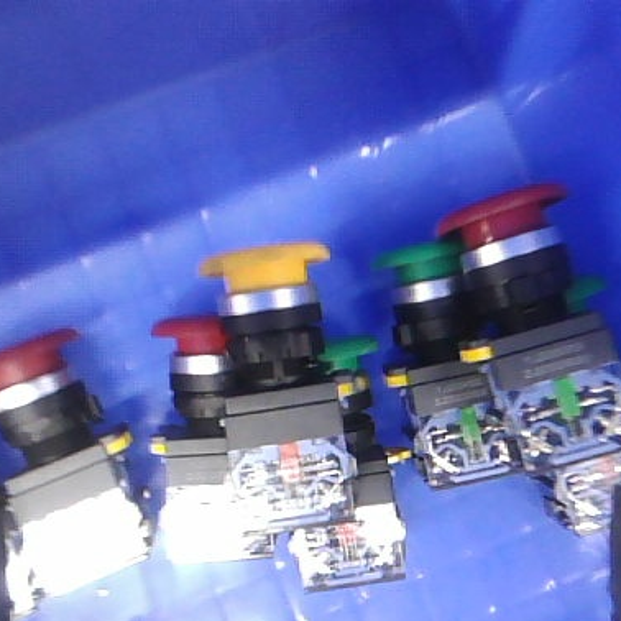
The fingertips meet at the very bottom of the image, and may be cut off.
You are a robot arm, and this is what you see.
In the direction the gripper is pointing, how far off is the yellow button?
Roughly 112 millimeters.

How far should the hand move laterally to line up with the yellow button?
Just about 9 millimeters to the left.

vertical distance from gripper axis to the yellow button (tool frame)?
It's 22 millimeters up.

